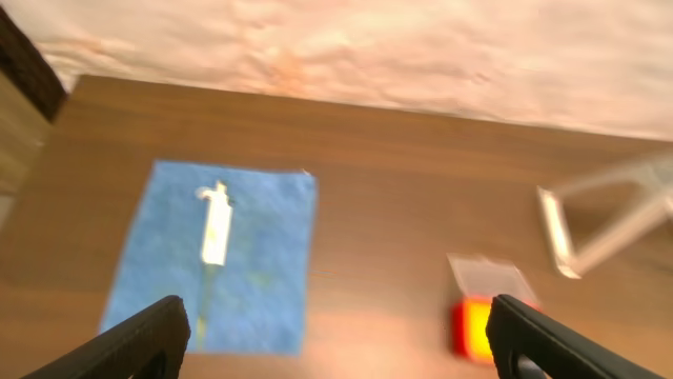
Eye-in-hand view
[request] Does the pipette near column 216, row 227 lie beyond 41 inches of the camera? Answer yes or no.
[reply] No.
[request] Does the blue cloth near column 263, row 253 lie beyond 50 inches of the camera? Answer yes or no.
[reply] No.
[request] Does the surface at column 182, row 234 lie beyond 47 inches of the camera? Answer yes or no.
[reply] No.
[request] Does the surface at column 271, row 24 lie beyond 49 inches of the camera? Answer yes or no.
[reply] No.
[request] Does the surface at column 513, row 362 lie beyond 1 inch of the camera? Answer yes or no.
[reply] Yes.
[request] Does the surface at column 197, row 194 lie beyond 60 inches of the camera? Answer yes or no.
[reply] No.
